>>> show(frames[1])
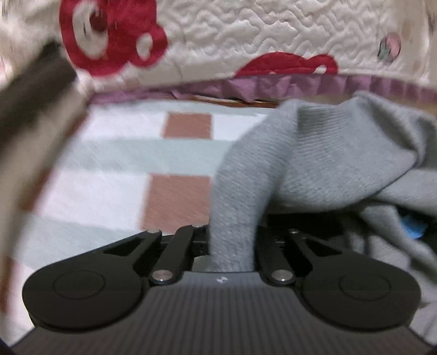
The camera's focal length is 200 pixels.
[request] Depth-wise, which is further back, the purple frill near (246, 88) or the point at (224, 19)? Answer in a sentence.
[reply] Between the purple frill near (246, 88) and the point at (224, 19), the greater distance from the camera belongs to the purple frill near (246, 88).
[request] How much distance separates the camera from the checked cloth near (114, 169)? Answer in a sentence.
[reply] By my estimate, the checked cloth near (114, 169) is 0.214 meters from the camera.
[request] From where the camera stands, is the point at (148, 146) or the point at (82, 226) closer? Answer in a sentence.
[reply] In the comparison between the point at (148, 146) and the point at (82, 226), the closer to the camera is the point at (82, 226).
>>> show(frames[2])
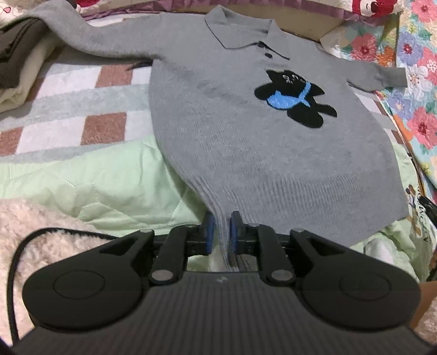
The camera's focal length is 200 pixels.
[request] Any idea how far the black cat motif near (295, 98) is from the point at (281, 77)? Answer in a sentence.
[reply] The real-world distance between the black cat motif near (295, 98) and the point at (281, 77) is approximately 0.067 meters.
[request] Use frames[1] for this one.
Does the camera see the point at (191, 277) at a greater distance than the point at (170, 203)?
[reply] No
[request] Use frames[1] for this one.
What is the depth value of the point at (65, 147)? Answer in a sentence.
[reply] The picture puts the point at (65, 147) at a depth of 0.228 meters.
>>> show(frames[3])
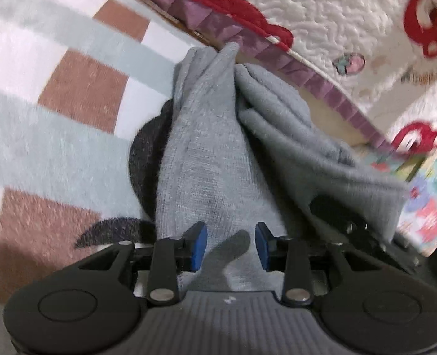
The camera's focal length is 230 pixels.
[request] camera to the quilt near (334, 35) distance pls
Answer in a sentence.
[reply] In camera coordinates, the quilt near (334, 35) has a depth of 0.329 meters.
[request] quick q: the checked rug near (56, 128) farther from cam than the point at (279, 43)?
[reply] No
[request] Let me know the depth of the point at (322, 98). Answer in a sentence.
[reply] The distance between the camera and the point at (322, 98) comes out to 0.467 meters.
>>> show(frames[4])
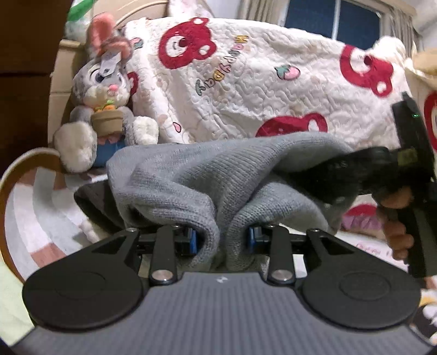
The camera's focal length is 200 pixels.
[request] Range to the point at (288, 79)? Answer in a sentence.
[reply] Looking through the camera, the point at (288, 79) is about 0.519 meters away.
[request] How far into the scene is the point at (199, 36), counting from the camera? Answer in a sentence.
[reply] The estimated depth of the point at (199, 36) from the camera is 0.594 meters.
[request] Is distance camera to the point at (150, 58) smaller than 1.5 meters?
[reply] Yes
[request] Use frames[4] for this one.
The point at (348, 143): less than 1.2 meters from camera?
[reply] Yes
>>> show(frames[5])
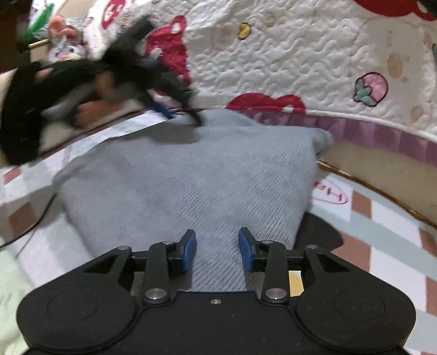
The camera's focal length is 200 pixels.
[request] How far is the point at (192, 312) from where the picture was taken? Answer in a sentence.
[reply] Seen from the camera, the point at (192, 312) lies at a depth of 0.052 meters.
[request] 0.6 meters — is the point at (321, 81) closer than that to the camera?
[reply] Yes
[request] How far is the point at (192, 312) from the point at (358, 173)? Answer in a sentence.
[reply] The distance from the point at (192, 312) to the point at (358, 173) is 0.432 meters.
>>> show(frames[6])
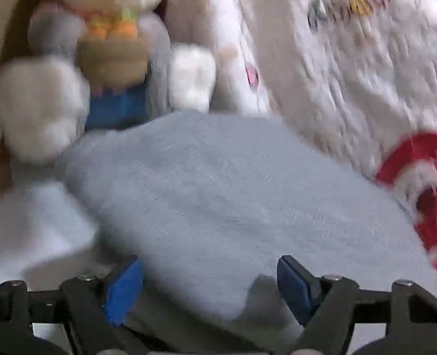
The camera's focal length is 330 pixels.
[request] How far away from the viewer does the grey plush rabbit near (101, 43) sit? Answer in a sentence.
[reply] The distance from the camera to the grey plush rabbit near (101, 43) is 0.331 meters.
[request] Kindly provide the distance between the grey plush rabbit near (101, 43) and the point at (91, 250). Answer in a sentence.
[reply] The real-world distance between the grey plush rabbit near (101, 43) and the point at (91, 250) is approximately 0.226 meters.
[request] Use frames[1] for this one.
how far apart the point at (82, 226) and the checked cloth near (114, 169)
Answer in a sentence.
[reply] As the crow flies, the point at (82, 226) to the checked cloth near (114, 169) is 0.078 meters.
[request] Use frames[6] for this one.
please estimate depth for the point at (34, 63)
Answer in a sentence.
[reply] The point at (34, 63) appears at a camera distance of 0.279 meters.
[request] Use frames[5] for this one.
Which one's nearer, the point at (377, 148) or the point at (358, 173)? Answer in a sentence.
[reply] Checking the point at (377, 148) against the point at (358, 173), the one with less depth is the point at (377, 148).
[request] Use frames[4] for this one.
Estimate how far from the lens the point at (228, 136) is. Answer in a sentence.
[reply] The point at (228, 136) has a depth from the camera of 0.598 meters.
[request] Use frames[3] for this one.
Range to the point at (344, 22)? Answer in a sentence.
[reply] Relative to the camera, the point at (344, 22) sits at a depth of 0.301 meters.
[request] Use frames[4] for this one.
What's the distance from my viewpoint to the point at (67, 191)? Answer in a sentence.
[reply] Measured from the camera, the point at (67, 191) is 0.365 meters away.
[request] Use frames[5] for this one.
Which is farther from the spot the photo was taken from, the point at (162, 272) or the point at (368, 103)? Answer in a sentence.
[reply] Between the point at (368, 103) and the point at (162, 272), the one that lies farther from the camera is the point at (368, 103).
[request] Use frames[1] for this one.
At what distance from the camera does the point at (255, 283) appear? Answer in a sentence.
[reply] The z-distance from the camera to the point at (255, 283) is 0.057 meters.
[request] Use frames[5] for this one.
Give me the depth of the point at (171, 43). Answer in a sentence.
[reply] The camera sees the point at (171, 43) at a depth of 0.454 meters.
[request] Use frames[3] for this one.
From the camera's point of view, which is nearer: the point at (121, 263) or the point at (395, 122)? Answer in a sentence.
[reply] Of the point at (121, 263) and the point at (395, 122), the lower depth value goes to the point at (121, 263).
